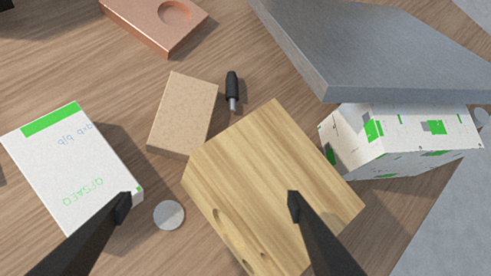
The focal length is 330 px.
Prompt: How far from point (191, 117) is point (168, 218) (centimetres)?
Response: 7 centimeters

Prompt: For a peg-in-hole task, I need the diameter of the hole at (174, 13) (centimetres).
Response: 3 centimeters

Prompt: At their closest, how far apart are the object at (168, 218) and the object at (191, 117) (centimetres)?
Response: 3 centimeters

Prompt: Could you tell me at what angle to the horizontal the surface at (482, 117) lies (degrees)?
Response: 1 deg

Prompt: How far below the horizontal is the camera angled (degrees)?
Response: 61 deg

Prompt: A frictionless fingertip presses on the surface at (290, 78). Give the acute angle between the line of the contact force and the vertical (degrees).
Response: 0 deg

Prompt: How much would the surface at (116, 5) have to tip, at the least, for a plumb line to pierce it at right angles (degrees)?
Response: 0 deg

